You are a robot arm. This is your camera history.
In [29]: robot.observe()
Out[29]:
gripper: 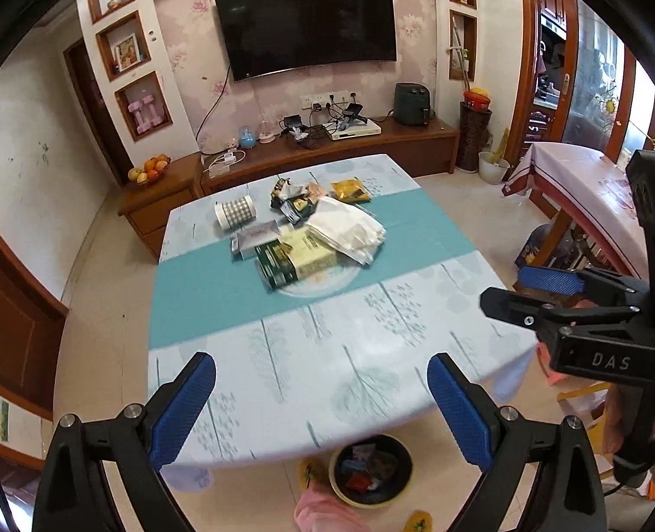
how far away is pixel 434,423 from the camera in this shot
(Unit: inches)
Around 31.7 inches
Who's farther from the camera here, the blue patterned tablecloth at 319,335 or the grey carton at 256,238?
The grey carton
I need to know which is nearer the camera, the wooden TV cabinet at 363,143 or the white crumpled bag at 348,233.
The white crumpled bag
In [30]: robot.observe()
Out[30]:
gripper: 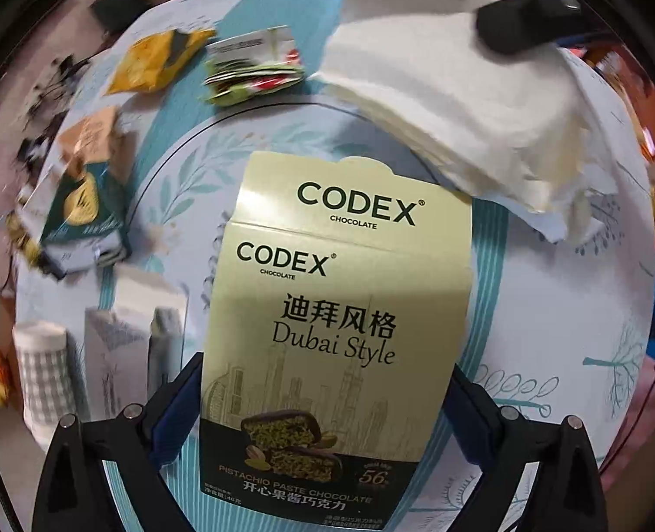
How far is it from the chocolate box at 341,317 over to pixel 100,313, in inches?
Around 5.2 inches
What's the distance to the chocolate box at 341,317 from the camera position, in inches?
Around 3.2 inches
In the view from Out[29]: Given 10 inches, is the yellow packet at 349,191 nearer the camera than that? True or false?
False
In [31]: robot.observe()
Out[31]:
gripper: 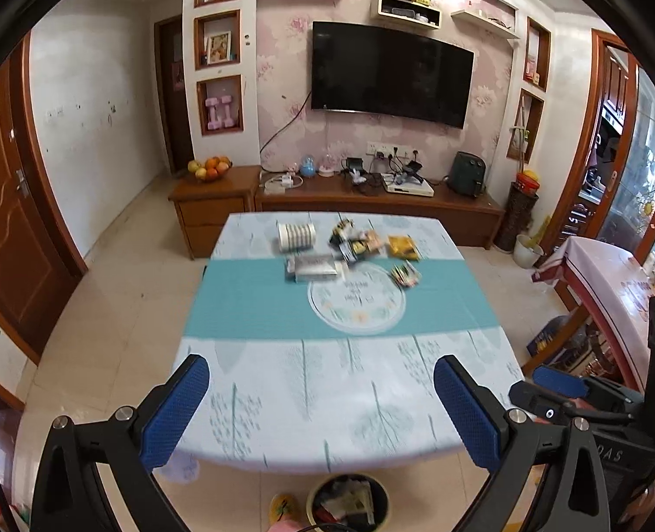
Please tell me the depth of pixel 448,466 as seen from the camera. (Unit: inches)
Around 29.5 inches
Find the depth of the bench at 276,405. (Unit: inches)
Around 14.3 inches
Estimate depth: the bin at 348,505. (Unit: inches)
Around 21.3 inches
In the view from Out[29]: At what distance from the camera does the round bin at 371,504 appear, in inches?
Around 19.6 inches
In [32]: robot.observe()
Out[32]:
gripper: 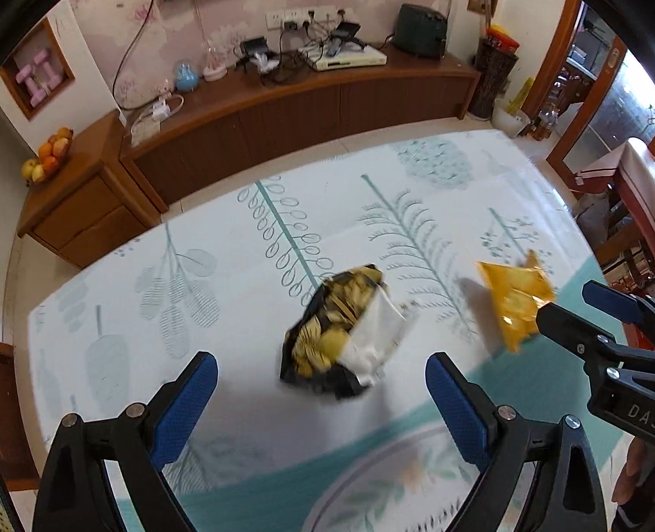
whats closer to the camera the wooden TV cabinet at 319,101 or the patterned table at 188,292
The patterned table
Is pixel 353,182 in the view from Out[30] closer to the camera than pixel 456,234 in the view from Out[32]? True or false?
True
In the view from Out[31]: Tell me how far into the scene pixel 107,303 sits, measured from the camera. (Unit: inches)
Around 49.9 inches
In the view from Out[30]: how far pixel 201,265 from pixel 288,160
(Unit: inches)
Around 2.8 inches
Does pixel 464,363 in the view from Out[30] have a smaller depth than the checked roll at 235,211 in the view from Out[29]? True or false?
True
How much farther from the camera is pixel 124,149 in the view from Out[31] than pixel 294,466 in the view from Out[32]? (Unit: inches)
69.4 inches
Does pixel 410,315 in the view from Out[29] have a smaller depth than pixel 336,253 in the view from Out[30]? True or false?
False
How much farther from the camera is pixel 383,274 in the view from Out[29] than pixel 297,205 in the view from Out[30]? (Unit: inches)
14.7 inches
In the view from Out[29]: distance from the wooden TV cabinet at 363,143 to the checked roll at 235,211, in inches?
Around 47.2 inches
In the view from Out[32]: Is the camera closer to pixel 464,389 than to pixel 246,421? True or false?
True
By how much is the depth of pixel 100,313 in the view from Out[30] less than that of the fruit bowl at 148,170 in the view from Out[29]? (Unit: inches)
41.6 inches
